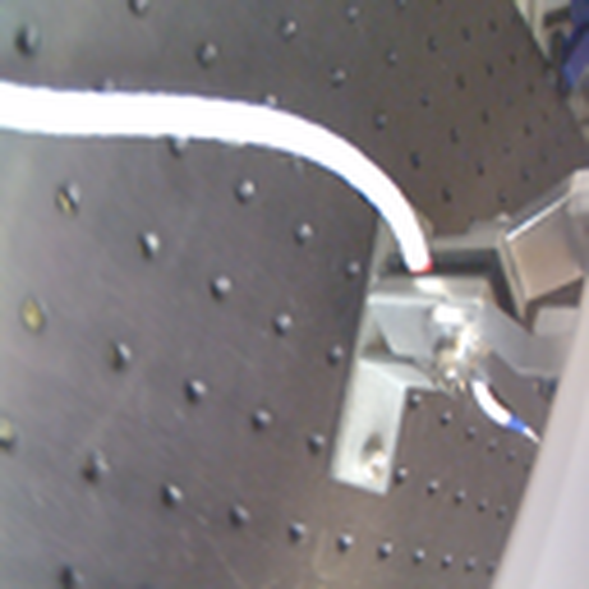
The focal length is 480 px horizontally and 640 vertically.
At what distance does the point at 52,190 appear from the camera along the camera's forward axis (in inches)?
4.57

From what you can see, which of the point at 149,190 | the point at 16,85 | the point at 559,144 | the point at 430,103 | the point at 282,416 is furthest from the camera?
the point at 559,144

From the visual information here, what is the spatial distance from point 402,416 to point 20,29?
0.570 feet

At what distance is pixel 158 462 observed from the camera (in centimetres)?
13.3

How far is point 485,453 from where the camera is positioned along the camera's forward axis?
23.8 centimetres

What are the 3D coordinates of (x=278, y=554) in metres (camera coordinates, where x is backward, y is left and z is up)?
(-0.158, 0.004, -0.068)

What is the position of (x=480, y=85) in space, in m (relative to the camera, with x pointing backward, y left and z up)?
(-0.241, -0.104, 0.085)

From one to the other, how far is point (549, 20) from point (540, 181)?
0.133 m

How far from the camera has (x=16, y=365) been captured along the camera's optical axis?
11.0 centimetres

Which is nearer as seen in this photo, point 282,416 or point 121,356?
point 121,356

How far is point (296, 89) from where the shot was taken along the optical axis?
0.165 metres

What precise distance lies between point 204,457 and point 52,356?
51 millimetres

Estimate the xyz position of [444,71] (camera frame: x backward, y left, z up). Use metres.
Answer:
(-0.220, -0.075, 0.082)

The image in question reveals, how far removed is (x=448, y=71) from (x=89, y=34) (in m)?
0.171

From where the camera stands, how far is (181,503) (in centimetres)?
13.7

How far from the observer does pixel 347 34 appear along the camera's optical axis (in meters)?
0.181

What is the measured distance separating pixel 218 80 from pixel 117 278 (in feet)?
0.187

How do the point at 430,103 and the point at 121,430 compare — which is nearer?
the point at 121,430

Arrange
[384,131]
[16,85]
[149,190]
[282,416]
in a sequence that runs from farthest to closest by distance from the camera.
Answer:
[384,131] > [282,416] > [149,190] > [16,85]

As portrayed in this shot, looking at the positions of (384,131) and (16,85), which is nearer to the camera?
(16,85)

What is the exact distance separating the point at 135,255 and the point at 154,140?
2.6 centimetres

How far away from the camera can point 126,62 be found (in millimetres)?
129

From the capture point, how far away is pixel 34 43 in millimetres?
112
